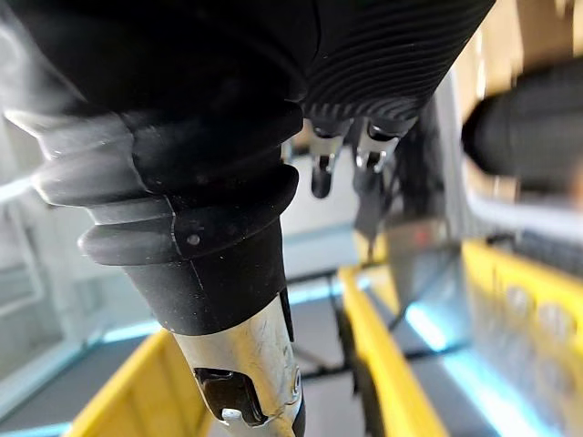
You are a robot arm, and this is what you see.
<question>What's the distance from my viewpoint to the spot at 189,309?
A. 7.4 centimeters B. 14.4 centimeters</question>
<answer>A.</answer>
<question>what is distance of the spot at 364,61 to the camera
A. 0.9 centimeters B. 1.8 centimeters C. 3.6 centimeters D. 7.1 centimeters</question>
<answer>D.</answer>
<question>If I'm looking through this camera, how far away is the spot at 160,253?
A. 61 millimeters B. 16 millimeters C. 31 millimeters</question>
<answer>A.</answer>
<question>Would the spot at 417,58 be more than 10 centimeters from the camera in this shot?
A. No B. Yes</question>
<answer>A.</answer>
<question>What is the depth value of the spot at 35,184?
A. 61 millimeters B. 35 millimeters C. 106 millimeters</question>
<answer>A.</answer>
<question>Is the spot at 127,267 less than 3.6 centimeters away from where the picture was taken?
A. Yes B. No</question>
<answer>B.</answer>
